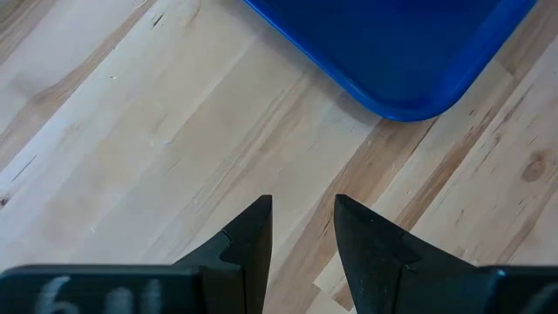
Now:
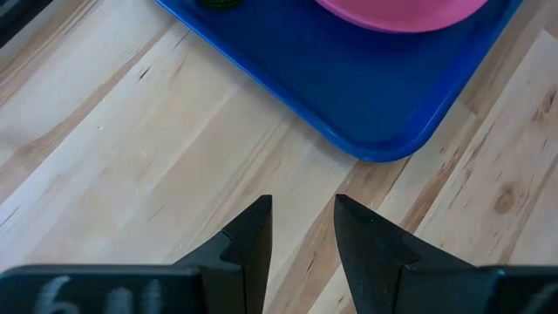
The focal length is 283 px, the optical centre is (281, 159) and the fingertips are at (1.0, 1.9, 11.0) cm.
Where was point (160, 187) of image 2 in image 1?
[176, 141]
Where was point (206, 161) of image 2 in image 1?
[222, 116]
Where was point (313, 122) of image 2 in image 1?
[336, 76]
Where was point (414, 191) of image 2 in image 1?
[439, 154]
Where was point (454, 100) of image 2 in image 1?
[491, 57]
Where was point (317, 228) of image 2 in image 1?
[335, 189]
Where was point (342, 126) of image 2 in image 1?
[366, 82]
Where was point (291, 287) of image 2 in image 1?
[305, 247]
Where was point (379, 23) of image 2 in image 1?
out of view
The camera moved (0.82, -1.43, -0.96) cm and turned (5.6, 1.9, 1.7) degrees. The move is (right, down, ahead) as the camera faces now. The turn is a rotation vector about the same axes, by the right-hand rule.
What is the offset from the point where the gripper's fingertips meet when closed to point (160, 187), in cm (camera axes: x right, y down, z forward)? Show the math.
In image 1: (176, 141)
Lens distortion: small
Without the rotation = (176, 141) rotated by (-5.6, -1.9, -1.7) degrees = (165, 172)
Parallax in y = 172 - 187 = -15 px
Pixels from centre = 172 - 159 = 13 px
Depth = (focal length * move down - pixels from centre * move ahead) / parallax = (283 * (-1.43) - 13 * (-0.96)) / (-15) = (-404.69 - (-12.48)) / (-15) = -392.21 / (-15) = 26.1 cm
Right of the camera = (x - centre x) * depth / focal length = (160 - 281) * 26.1 / 283 = -11.2 cm
Down from the camera = (y - centre y) * depth / focal length = (187 - 159) * 26.1 / 283 = 2.6 cm
Offset = (right, down, depth) - fingertips = (-11.2, 2.6, 26.1) - (1.0, 1.9, 11.0) = (-12.2, 0.7, 15.1) cm
Between the fingers? no
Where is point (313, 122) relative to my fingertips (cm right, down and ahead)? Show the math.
In image 1: (336, 76)
Lens distortion: small
Without the rotation = (336, 76) rotated by (-5.6, -1.9, -1.7) degrees = (323, 104)
Parallax in y = 104 - 122 = -18 px
Pixels from centre = 104 - 159 = -55 px
Depth = (focal length * move down - pixels from centre * move ahead) / parallax = (283 * (-1.43) - (-55) * (-0.96)) / (-18) = (-404.69 - 52.8) / (-18) = -457.49 / (-18) = 25.4 cm
Right of the camera = (x - centre x) * depth / focal length = (313 - 281) * 25.4 / 283 = 2.9 cm
Down from the camera = (y - centre y) * depth / focal length = (122 - 159) * 25.4 / 283 = -3.3 cm
Offset = (right, down, depth) - fingertips = (2.9, -3.3, 25.4) - (1.0, 1.9, 11.0) = (1.9, -5.2, 14.4) cm
Between the fingers? no
